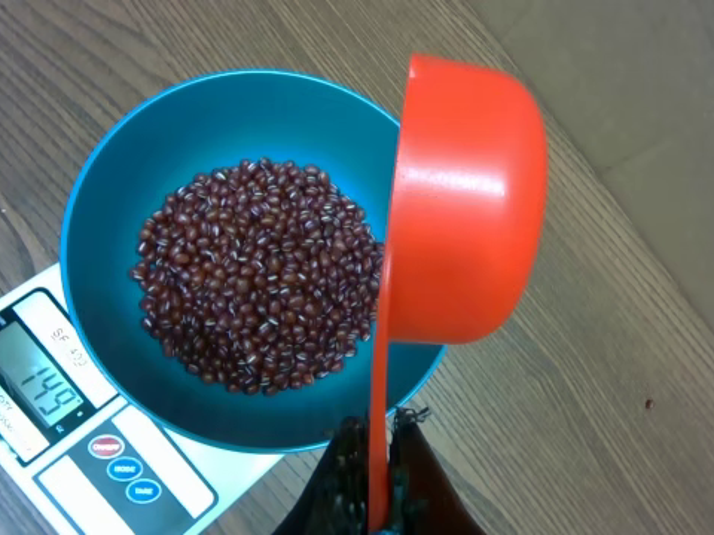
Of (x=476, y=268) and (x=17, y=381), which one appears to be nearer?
(x=476, y=268)

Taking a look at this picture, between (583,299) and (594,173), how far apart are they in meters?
0.114

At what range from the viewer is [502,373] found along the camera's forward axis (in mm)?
331

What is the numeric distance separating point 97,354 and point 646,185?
1.296ft

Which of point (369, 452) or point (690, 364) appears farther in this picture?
point (690, 364)

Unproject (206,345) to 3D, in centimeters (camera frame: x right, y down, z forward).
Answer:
(-7.2, 3.7, 23.6)

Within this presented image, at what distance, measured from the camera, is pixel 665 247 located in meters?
0.392

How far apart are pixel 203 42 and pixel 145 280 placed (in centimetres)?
18.5

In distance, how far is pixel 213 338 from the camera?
0.776ft

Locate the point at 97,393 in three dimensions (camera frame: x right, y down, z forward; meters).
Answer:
(-0.128, 0.062, 0.247)

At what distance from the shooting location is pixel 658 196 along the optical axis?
37.3 centimetres

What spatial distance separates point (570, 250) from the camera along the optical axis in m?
0.373

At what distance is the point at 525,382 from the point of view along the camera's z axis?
1.097 ft

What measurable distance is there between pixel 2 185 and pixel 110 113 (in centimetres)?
7.1

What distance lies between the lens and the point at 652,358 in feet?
1.213

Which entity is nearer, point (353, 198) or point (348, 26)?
point (353, 198)

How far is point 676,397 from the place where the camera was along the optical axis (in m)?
0.367

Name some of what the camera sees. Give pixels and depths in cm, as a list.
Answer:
- bowl (106, 208): 20.8 cm
- beans (261, 275): 24.3 cm
- orange scoop (469, 208): 9.4 cm
